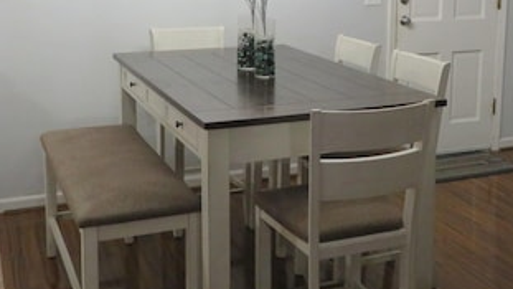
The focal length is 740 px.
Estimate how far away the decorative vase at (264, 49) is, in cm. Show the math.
Edge pixels: (266, 20), (266, 79)
Real size: about 24.8 cm
Size in the image = 79 - 20 = 59 px
Depth = focal length * real size / size in the image = 740 * 24.8 / 59 = 311.1 cm
